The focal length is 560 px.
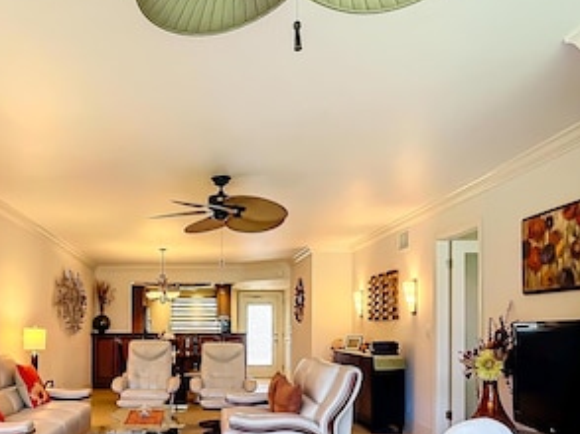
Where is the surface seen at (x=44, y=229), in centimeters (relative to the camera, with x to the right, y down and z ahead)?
(-309, 17, 676)

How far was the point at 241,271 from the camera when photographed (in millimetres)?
11421

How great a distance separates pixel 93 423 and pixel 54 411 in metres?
2.05

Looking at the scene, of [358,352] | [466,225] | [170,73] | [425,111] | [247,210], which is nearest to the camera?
[170,73]

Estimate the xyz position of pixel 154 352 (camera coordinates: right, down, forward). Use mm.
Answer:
(-1760, 1758, 6876)

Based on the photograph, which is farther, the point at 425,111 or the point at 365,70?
the point at 425,111

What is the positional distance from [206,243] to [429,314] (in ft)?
12.7

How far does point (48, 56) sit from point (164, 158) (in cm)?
160

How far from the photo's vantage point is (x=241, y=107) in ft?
10.8

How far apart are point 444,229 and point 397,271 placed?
118 cm

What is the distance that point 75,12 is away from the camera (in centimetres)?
229

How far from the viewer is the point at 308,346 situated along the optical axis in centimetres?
893

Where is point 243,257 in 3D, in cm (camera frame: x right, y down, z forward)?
(-89, 79, 1026)

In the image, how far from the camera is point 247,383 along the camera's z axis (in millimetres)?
6680

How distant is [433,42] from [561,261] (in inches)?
77.9

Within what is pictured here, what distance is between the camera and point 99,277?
10.8m

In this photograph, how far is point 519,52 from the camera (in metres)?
2.82

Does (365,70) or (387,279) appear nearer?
(365,70)

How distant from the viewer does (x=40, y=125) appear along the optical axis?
11.2 ft

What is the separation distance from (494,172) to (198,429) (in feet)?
13.9

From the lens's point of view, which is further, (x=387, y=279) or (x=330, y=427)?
(x=387, y=279)

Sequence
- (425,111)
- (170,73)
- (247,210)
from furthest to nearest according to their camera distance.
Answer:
1. (247,210)
2. (425,111)
3. (170,73)

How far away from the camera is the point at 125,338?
10.1 metres
